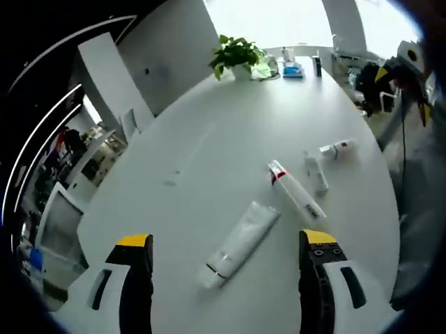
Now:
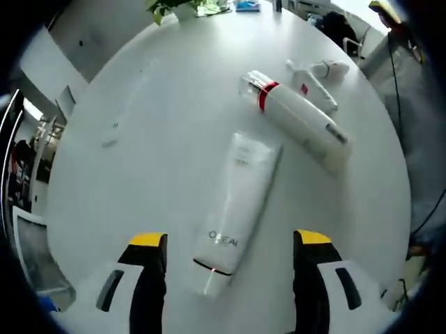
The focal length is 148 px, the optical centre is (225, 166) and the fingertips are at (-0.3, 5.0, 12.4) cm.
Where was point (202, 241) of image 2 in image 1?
[216, 255]
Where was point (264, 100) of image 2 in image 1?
[274, 183]
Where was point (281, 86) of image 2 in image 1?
[287, 175]
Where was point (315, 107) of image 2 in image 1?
[304, 191]
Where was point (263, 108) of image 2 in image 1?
[273, 188]
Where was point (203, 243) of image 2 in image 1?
[216, 256]
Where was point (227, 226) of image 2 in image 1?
[231, 251]
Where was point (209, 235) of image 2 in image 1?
[220, 253]
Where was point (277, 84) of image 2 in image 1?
[284, 173]
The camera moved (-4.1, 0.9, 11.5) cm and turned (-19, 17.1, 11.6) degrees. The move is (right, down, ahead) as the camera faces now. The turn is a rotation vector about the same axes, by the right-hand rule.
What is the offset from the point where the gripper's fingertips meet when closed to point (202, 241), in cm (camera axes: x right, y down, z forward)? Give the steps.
Same point in image 1: (216, 255)
Lens distortion: too large to triangulate
Depth by eye: about 13.1 cm
Right of the camera: about -2.3 cm
Down from the camera: about 7.3 cm
From the fingertips = (right, down, depth) - fingertips = (-2.3, 7.3, 13.1) - (-0.3, 5.0, 12.4) = (-2.0, 2.3, 0.7) cm
Between the fingers? no
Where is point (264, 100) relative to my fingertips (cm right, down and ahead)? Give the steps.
Same point in image 1: (274, 183)
Lens distortion: small
Without the rotation = (274, 183) rotated by (19, -17.1, -11.6) degrees = (226, 128)
Disparity in x = 226 - 264 = -38 px
Pixels from centre = 226 - 225 = 1 px
Depth = (focal length * move right - pixels from centre * move ahead) / disparity = (148 * (-4.1) - 1 * 11.5) / (-38) = (-606.8 - 11.5) / (-38) = -618.3 / (-38) = 16.3 cm
Right of the camera: about 4.7 cm
Down from the camera: about -8.1 cm
From the fingertips = (right, down, depth) - fingertips = (4.7, -8.1, 16.3) - (-0.3, 5.0, 12.4) = (5.0, -13.1, 3.9) cm
Between the fingers? no
